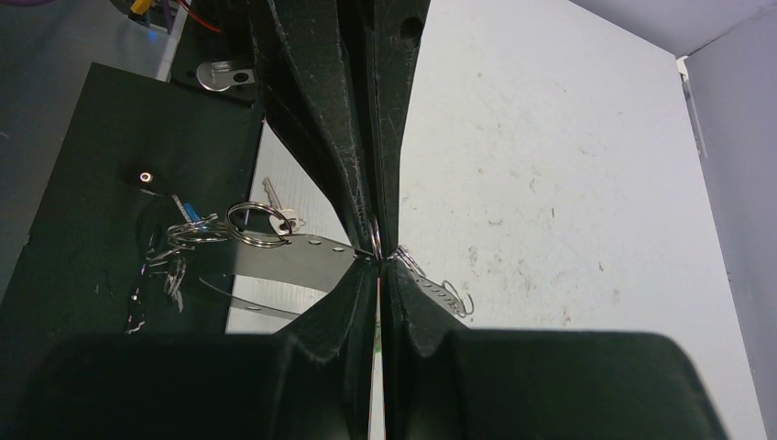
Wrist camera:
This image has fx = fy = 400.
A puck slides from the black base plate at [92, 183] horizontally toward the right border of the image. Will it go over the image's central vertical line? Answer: Yes
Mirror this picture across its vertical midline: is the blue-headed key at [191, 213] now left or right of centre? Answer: Right
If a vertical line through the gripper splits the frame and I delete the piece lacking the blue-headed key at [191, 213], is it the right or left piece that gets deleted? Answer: Right
